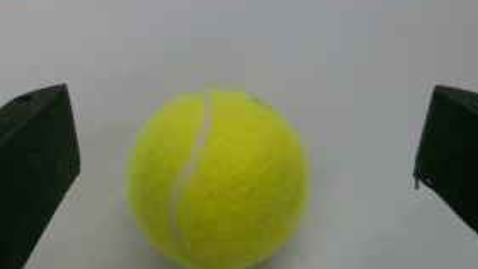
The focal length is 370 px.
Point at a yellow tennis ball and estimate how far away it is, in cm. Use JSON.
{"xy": [216, 179], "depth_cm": 10.8}
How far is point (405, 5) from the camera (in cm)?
24.7
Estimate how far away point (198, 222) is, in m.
0.110
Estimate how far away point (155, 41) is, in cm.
21.4
